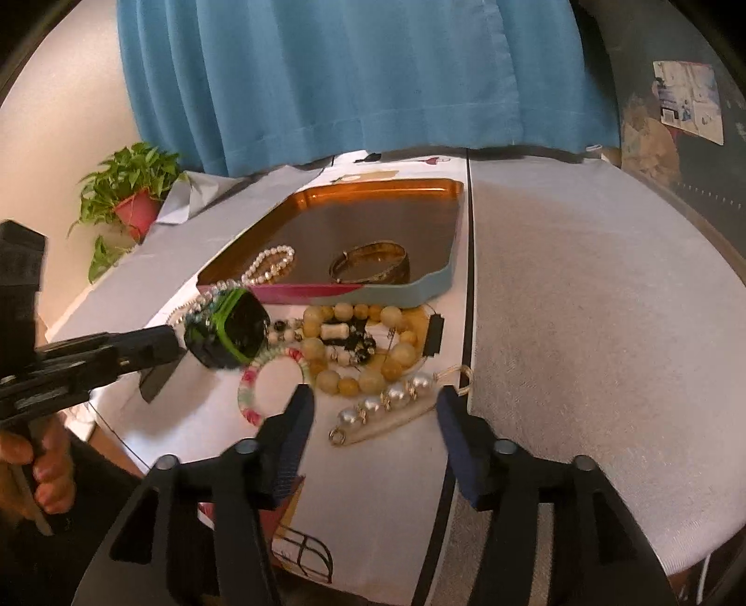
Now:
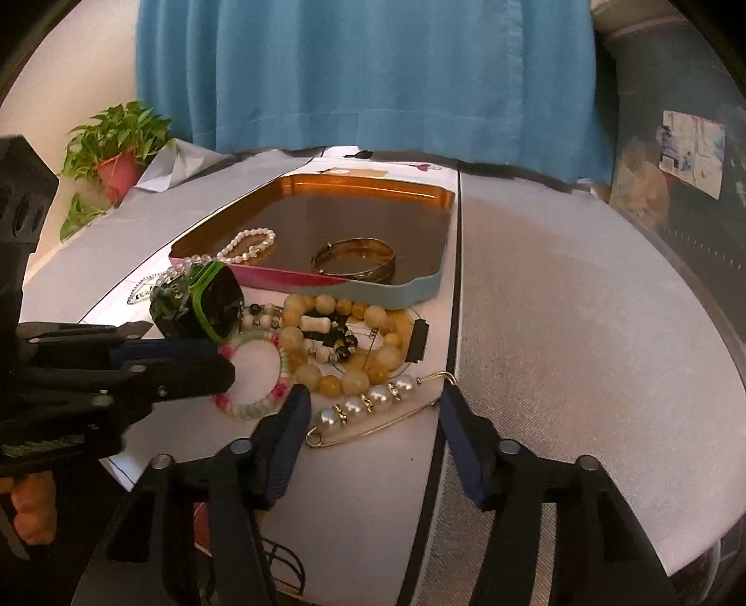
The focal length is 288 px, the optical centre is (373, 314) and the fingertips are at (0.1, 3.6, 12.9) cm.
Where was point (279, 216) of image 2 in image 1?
[296, 232]
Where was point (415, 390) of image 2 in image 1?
[431, 386]
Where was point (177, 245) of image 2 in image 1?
[203, 273]
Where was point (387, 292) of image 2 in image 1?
[400, 292]
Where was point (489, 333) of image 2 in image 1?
[504, 321]
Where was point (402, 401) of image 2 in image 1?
[419, 397]
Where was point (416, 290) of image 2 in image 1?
[427, 286]
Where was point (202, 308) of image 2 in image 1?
[226, 333]
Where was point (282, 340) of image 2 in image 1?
[303, 351]
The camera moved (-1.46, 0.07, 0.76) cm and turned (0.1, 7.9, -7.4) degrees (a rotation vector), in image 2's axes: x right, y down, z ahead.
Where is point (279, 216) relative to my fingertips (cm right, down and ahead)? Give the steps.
Match in image 1: (296, 232)
Lens distortion: too large to triangulate
Depth by eye ~ 30.6 cm
Right of the camera ~ -11.0 cm
Down from the camera ~ -11.3 cm
From the fingertips = (right, down, depth) - fingertips = (-11.0, -11.3, 30.6) - (0.1, 3.6, 12.9) = (-11.1, -14.9, 17.7) cm
Between the fingers? no
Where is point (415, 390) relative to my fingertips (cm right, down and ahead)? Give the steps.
Match in image 1: (431, 386)
Lens distortion: small
Corrected for the turn = (431, 386) rotated by (-0.1, -7.9, 7.4) degrees = (381, 390)
Shift in x = 381 - 415 = -34 px
Pixels from centre = 381 - 373 = 8 px
Depth = (focal length * move right - pixels from centre * move ahead) / shift = (288 * (-1.46) - 8 * 0.76) / (-34) = (-420.48 - 6.08) / (-34) = -426.56 / (-34) = 12.5 cm
Right of the camera = (x - centre x) * depth / focal length = (415 - 373) * 12.5 / 288 = 1.8 cm
Down from the camera = (y - centre y) * depth / focal length = (390 - 314) * 12.5 / 288 = 3.3 cm
From the fingertips = (right, down, depth) - fingertips = (1.8, 3.3, 12.5) - (0.1, 3.6, 12.9) = (1.7, -0.3, -0.4) cm
Between the fingers? yes
